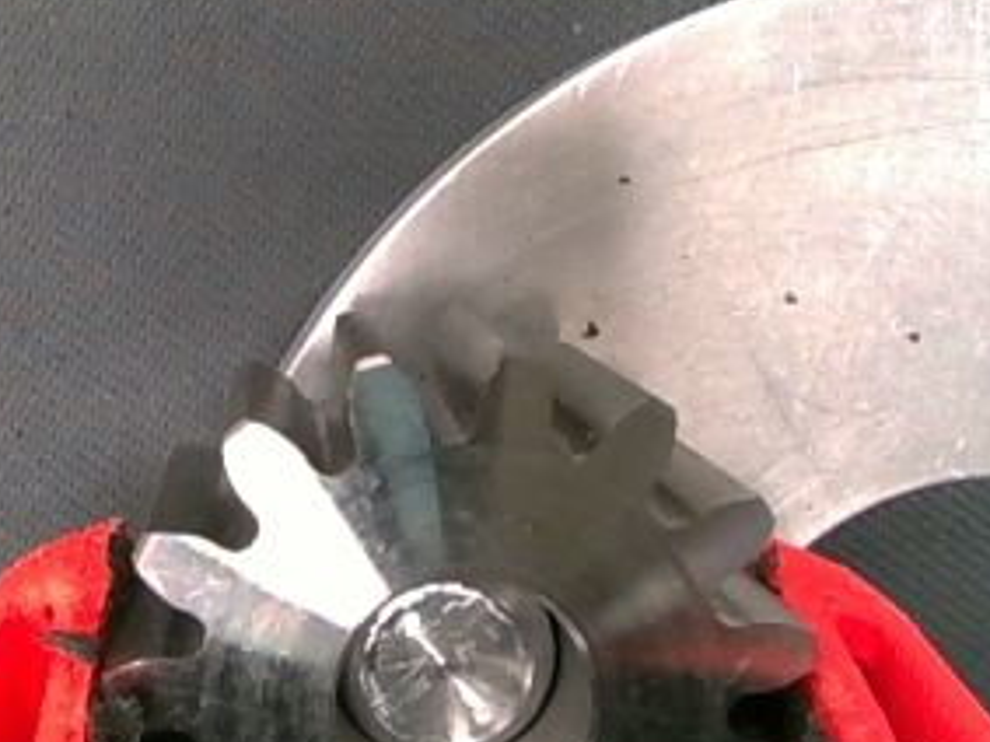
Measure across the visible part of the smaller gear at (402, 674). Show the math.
True span ~ 3.7 cm
Edges: (116, 633), (736, 722)
Apparent span = sqrt((736 - 116)**2 + (722 - 633)**2) = 626 px
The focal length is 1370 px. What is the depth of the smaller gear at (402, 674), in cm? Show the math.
Depth = focal length * true span / apparent span = 1370 * 3.7 / 626 = 8.1 cm
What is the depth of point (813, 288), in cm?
11.1
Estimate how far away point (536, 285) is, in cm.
10.8
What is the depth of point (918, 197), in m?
0.11
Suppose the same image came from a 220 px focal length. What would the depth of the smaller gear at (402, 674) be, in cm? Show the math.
Depth = focal length * true span / apparent span = 220 * 3.7 / 626 = 1.3 cm
